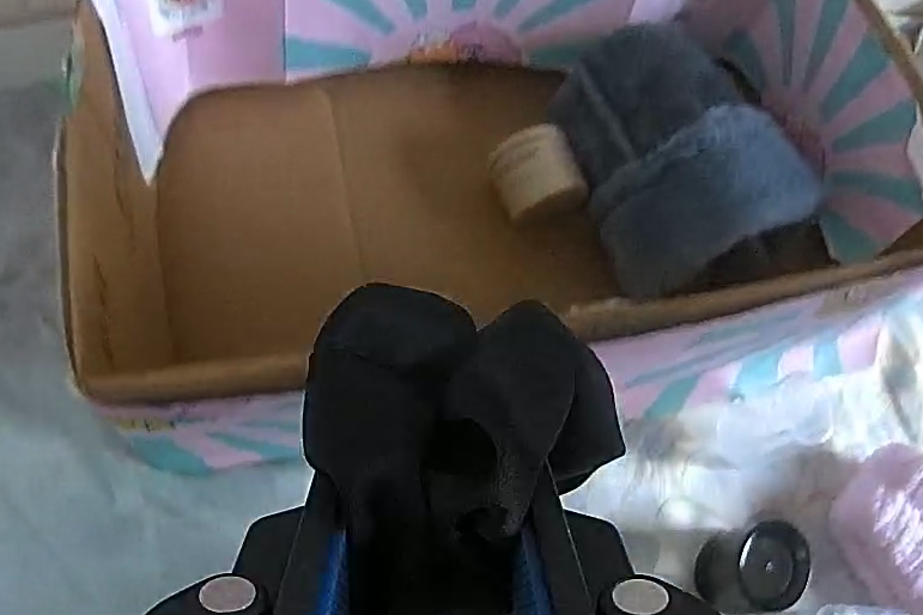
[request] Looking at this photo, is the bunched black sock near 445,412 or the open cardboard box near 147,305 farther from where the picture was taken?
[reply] That's the open cardboard box.
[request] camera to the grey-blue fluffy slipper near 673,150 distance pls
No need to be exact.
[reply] 26 cm, roughly.
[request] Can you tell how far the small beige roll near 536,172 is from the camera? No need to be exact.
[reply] It's 28 cm away.
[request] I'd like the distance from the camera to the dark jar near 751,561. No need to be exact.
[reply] Roughly 25 cm from the viewpoint.
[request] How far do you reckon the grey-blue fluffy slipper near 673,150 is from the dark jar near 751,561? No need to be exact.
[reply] The distance is about 16 cm.
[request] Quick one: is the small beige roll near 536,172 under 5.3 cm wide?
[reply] yes
